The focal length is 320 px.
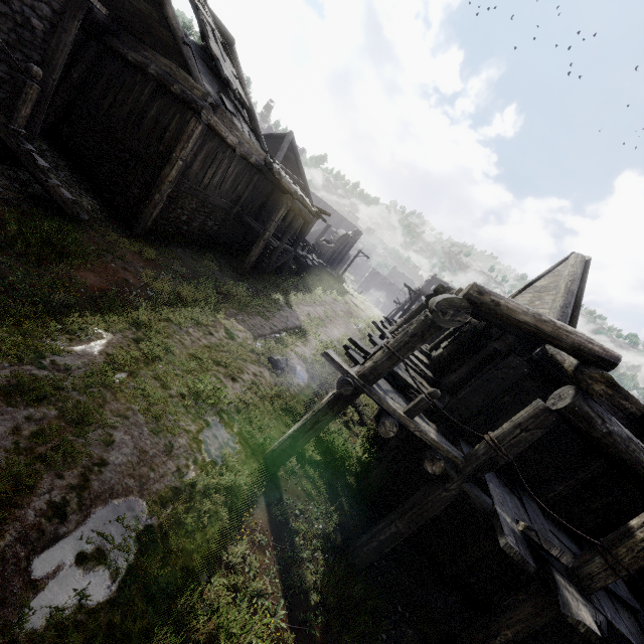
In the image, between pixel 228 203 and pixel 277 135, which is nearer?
pixel 228 203

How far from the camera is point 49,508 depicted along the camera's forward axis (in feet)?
11.8

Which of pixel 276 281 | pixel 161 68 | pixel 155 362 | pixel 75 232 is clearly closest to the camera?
pixel 155 362

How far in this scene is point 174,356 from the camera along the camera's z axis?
7.41m

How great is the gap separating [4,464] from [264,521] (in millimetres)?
3842

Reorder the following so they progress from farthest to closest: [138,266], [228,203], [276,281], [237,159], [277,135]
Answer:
[277,135], [276,281], [228,203], [237,159], [138,266]

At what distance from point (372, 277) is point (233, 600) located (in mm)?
54026

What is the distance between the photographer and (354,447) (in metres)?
9.90

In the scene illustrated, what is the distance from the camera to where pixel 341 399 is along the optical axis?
6.14m

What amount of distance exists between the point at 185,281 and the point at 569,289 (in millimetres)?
11907

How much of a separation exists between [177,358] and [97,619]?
4870 mm

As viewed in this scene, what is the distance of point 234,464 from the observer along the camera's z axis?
19.1 ft

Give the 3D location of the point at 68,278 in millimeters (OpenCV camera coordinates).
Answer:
(-5861, -1014, 7457)

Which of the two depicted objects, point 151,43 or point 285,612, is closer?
point 285,612

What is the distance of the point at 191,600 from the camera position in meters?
3.96

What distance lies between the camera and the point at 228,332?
10172 mm

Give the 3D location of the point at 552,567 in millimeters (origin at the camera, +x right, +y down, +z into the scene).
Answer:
(3617, 3837, 5043)

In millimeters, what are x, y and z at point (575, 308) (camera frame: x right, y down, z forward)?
(8983, -482, 11430)

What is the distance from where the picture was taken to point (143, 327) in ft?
24.8

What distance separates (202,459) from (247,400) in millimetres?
2311

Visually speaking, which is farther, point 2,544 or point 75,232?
point 75,232

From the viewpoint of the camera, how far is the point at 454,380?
970 cm

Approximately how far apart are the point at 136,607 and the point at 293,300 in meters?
15.5
